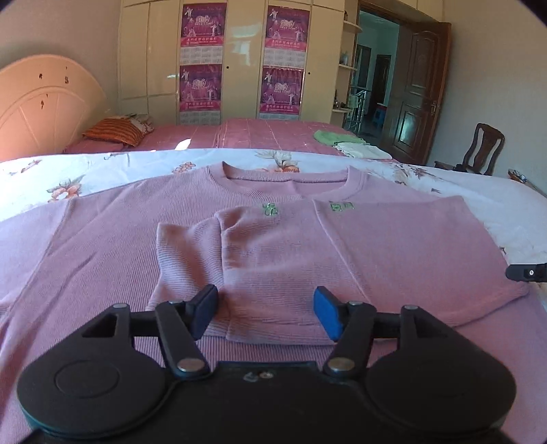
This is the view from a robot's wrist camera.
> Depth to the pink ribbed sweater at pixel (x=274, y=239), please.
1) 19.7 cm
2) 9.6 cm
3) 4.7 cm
1
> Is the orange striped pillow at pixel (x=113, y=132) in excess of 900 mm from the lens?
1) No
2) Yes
2
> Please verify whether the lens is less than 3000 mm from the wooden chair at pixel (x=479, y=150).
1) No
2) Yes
2
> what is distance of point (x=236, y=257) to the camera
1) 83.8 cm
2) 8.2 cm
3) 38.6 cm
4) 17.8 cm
4
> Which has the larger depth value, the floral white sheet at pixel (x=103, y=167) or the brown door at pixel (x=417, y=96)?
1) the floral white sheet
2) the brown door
2
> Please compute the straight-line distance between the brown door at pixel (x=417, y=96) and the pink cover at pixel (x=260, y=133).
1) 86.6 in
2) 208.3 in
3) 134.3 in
1
